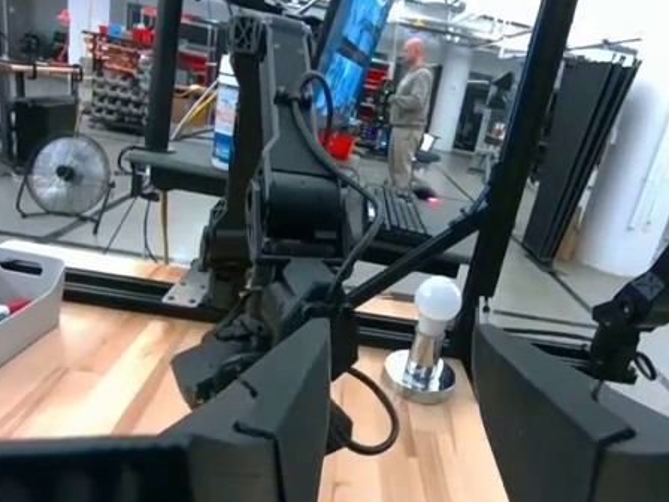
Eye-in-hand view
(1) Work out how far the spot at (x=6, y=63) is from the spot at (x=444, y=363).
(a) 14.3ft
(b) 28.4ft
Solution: (a)
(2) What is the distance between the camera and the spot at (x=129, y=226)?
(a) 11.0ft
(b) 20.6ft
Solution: (a)
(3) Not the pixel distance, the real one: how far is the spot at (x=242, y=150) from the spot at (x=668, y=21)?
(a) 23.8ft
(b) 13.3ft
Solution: (b)
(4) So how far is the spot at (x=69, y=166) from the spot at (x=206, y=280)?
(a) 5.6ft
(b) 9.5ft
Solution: (b)
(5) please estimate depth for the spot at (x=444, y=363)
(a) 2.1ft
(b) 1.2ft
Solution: (a)
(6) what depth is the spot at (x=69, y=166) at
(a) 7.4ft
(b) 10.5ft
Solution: (b)
